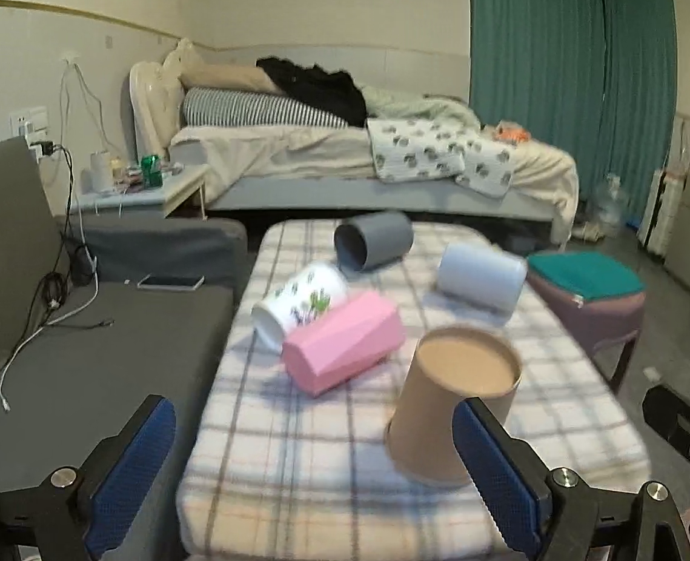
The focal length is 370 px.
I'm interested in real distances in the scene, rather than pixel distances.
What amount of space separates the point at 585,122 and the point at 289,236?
12.181ft

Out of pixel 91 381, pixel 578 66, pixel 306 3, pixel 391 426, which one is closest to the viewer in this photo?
pixel 391 426

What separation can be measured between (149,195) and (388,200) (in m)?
0.987

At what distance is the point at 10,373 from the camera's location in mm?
510

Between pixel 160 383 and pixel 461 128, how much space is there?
5.675ft

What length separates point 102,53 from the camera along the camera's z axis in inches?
40.62

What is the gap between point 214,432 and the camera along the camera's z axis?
0.263 m

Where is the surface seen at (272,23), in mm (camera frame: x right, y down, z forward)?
(-519, -2053, 2414)

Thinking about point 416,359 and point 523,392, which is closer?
point 416,359

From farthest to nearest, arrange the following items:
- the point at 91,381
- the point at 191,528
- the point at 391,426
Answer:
the point at 91,381 > the point at 391,426 > the point at 191,528

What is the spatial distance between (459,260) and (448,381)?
0.250m

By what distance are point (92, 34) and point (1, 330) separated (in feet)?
3.763

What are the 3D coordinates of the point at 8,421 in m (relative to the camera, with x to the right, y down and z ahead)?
(-0.578, 0.240, 0.411)

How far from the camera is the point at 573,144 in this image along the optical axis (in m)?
3.015

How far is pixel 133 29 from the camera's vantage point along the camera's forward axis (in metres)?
1.225

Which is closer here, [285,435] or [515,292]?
[285,435]

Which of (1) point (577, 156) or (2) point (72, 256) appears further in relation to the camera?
(1) point (577, 156)

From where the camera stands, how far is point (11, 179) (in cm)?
60.0

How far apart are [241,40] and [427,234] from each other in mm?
2726

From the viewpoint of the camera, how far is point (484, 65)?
2700 mm

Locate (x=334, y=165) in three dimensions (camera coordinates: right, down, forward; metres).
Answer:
(-0.039, -0.494, 1.549)

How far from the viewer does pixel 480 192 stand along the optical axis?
160.9cm

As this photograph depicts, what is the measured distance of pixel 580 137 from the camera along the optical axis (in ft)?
9.772
